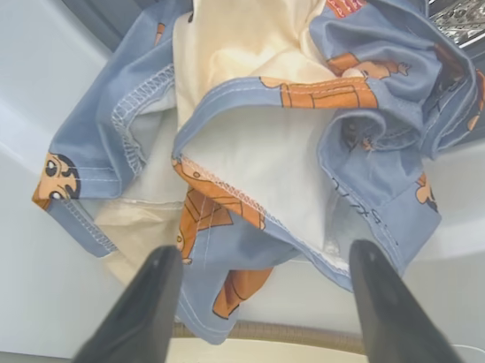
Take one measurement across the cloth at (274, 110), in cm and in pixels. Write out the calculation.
True size ≈ 17.6 cm
Opposite edges: (139, 18), (438, 221)
Size in pixels = √((438 - 139)² + (221 - 18)²) = 361 px
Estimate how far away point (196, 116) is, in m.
0.18
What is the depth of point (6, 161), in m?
0.23
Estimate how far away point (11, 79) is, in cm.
20.9
